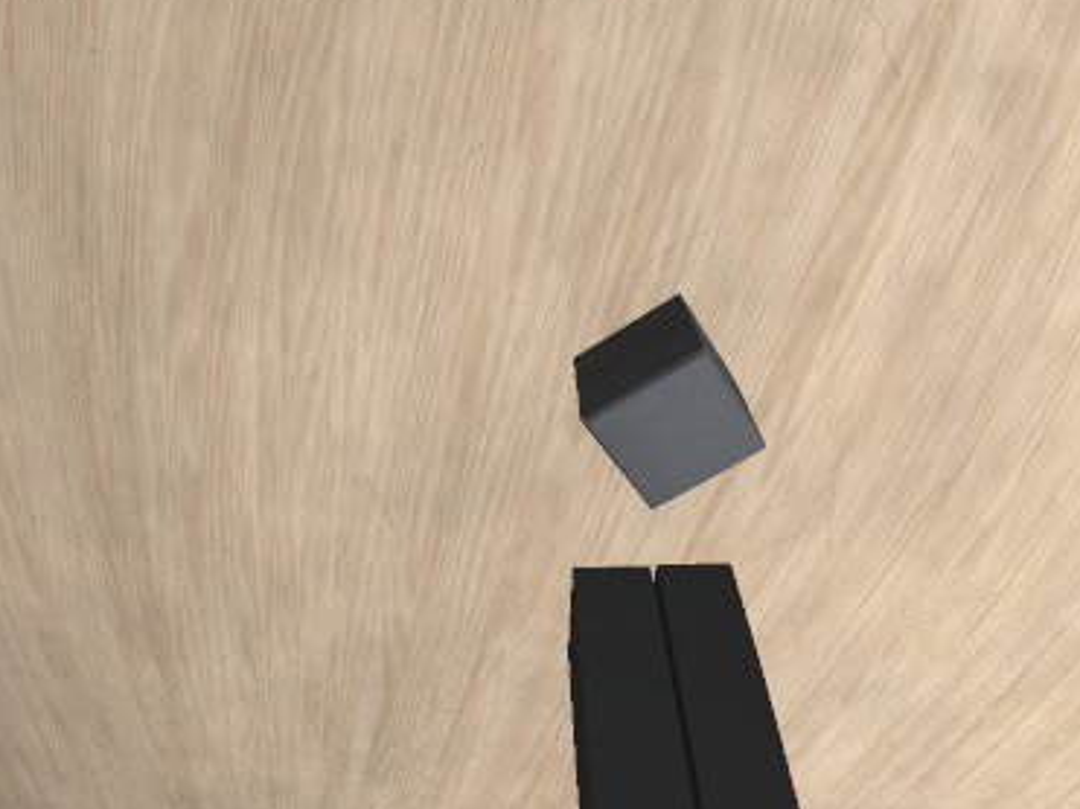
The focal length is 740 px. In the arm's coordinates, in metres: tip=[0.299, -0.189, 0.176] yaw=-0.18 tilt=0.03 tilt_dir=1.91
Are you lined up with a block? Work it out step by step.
Block: pixel (665, 403)
Where the gripper would land: (597, 336)
Offset right in the picture ≈ 0.012 m
Offset up in the picture ≈ -0.001 m
Picture right, in the arm's axes = (cos(yaw), sin(yaw)) = (cos(-0.18), sin(-0.18)) = (0.984, -0.179)
Picture up, in the arm's axes = (-sin(yaw), cos(yaw)) = (0.179, 0.984)
Move = offset right × picture right + offset up × picture up = 0.012 × (0.984, -0.179) + (-0.001) × (0.179, 0.984) = (0.012, -0.003) m
New position = tip + move = (0.299, -0.189) + (0.012, -0.003) = (0.311, -0.192) m
Length of the move = √(0.012² + (-0.003)²) = 0.012 m
Lined up (within 0.02 m)? 0.012 < 0.02, so yes
